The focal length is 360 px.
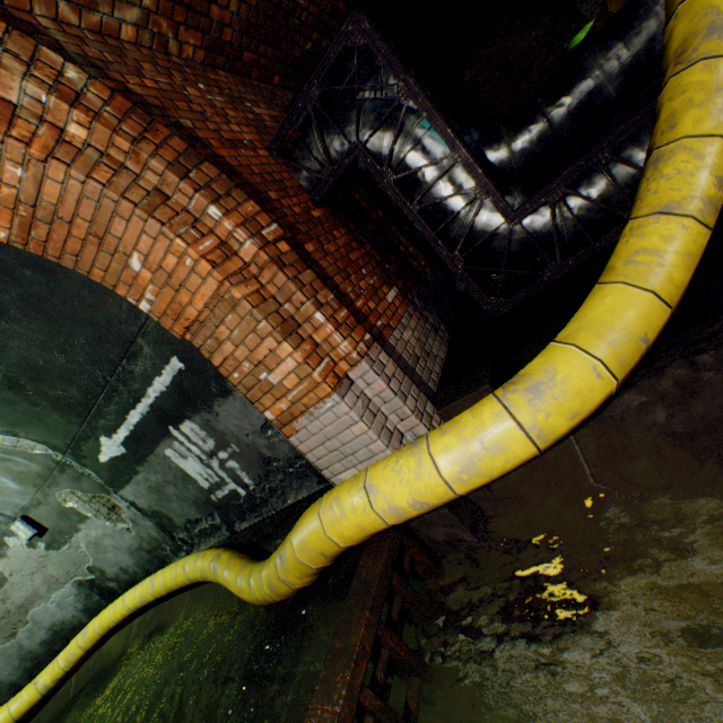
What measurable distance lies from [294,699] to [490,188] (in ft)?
14.8

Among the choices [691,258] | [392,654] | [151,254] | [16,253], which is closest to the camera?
[691,258]

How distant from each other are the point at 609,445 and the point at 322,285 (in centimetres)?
220

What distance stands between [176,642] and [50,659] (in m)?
4.19

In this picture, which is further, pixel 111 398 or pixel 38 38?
pixel 111 398

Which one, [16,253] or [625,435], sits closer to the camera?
[625,435]

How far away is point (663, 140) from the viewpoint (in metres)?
2.10

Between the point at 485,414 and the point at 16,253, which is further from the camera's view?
the point at 16,253

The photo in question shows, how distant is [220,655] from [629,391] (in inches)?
190

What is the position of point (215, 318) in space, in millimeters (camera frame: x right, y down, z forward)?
(-997, -297, 2465)

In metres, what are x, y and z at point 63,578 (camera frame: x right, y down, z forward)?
(-5.70, 4.16, 6.92)

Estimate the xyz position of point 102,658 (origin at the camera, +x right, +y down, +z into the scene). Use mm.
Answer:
(-4771, 5457, 6652)

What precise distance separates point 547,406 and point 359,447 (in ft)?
4.21

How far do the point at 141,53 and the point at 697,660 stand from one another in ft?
16.5

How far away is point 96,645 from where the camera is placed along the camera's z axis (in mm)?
6824

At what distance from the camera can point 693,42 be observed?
2.08 m

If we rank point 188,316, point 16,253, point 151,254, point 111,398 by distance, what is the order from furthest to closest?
point 111,398, point 16,253, point 188,316, point 151,254

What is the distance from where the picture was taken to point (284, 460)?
4.07 metres

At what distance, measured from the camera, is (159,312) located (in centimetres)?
254

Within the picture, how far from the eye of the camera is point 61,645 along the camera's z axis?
23.0ft

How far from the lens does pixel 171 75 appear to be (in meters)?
3.02

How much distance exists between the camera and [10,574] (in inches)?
267

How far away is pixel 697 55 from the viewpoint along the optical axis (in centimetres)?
204
